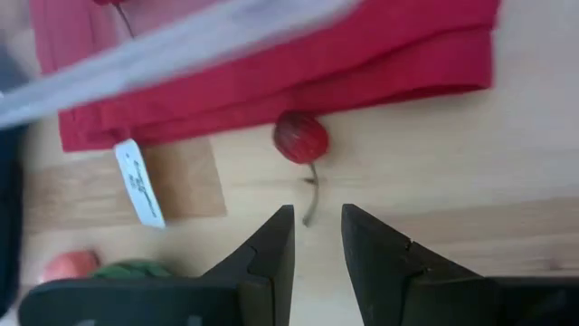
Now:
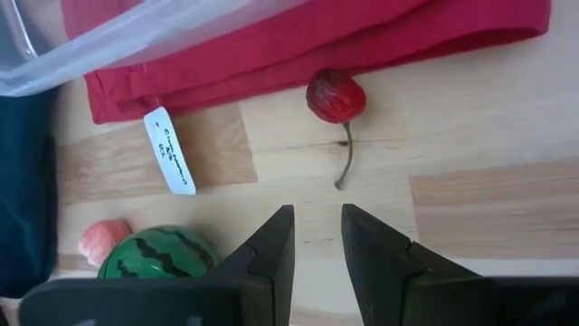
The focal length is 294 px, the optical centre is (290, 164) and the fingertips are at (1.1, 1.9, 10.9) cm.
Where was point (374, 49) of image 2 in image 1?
[336, 93]
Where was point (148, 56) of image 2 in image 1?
[123, 91]
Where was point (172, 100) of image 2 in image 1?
[142, 132]
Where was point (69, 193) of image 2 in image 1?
[34, 220]
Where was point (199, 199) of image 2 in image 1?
[168, 232]
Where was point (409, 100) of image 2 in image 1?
[369, 143]
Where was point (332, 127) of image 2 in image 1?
[298, 165]
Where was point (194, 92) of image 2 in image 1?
[164, 126]
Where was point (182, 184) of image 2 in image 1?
[151, 216]
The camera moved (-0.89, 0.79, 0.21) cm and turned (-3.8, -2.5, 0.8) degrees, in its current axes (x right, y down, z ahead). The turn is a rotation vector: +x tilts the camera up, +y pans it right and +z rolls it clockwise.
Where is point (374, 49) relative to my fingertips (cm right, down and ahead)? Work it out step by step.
Match in image 1: (336, 93)
Lens distortion: small
Corrected for the turn = (336, 93) rotated by (3.8, 2.5, -0.8) degrees = (349, 71)
Shift in x = 349 - 374 = -25 px
Pixels from centre = 349 - 290 = 59 px
Depth = (focal length × move right - pixels from centre × move ahead) / shift = (294 × (-0.89) - 59 × 0.21) / (-25) = (-261.66 - 12.39) / (-25) = -274.05 / (-25) = 11.0 cm
Right of the camera = (x - centre x) × depth / focal length = (374 - 290) × 11.0 / 294 = 3.1 cm
Down from the camera = (y - centre y) × depth / focal length = (49 - 164) × 11.0 / 294 = -4.3 cm
Offset = (right, down, depth) - fingertips = (3.1, -4.3, 11.0) - (1.1, 1.9, 10.9) = (2.0, -6.2, 0.1) cm
Would the fingertips close on that exact spot? no
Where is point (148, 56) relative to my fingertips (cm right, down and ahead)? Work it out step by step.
Match in image 1: (123, 91)
Lens distortion: small
Corrected for the turn = (123, 91) rotated by (3.8, 2.5, -0.8) degrees = (136, 74)
Shift in y = 74 - 56 = 18 px
Pixels from centre = 74 - 164 = -90 px
Depth = (focal length × move down - pixels from centre × move ahead) / shift = (294 × 0.79 - (-90) × 0.21) / 18 = (232.26 - (-18.9)) / 18 = 251.16 / 18 = 14.0 cm
Right of the camera = (x - centre x) × depth / focal length = (148 - 290) × 14.0 / 294 = -6.8 cm
Down from the camera = (y - centre y) × depth / focal length = (56 - 164) × 14.0 / 294 = -5.1 cm
Offset = (right, down, depth) - fingertips = (-6.8, -5.1, 14.0) - (1.1, 1.9, 10.9) = (-7.9, -7.0, 3.1) cm
Would the fingertips close on that exact spot? no
